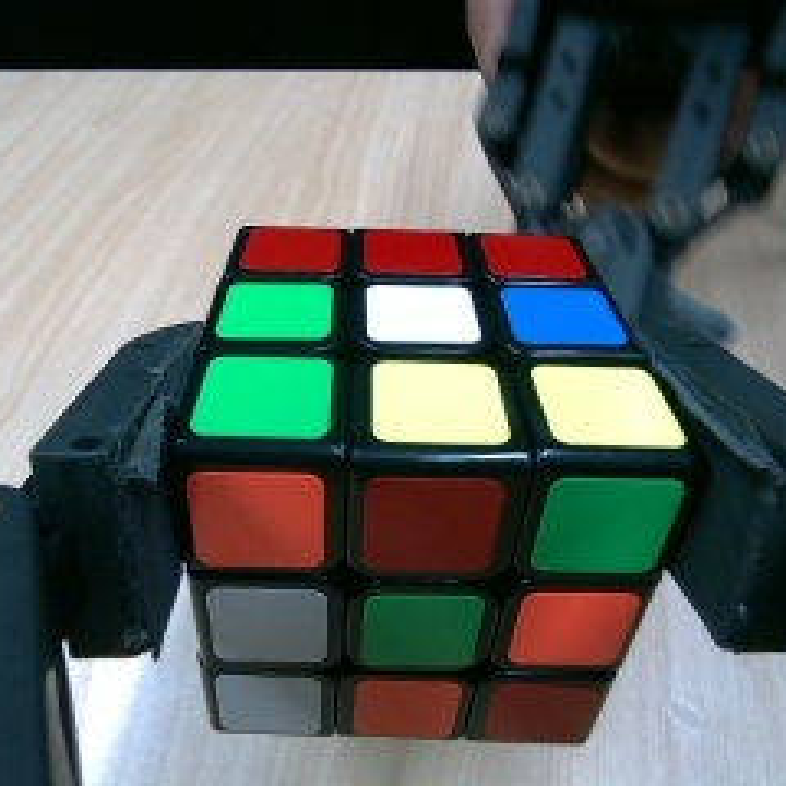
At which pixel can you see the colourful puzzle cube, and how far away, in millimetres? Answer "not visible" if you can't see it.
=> (427, 492), 79 mm
